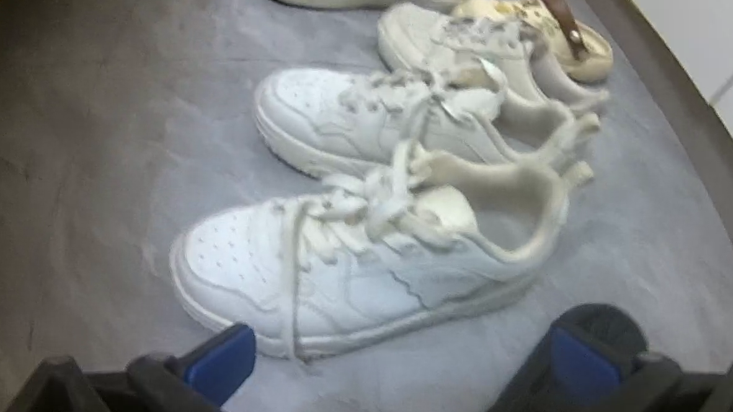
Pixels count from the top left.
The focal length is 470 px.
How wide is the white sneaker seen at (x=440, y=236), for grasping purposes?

About 10.9 cm

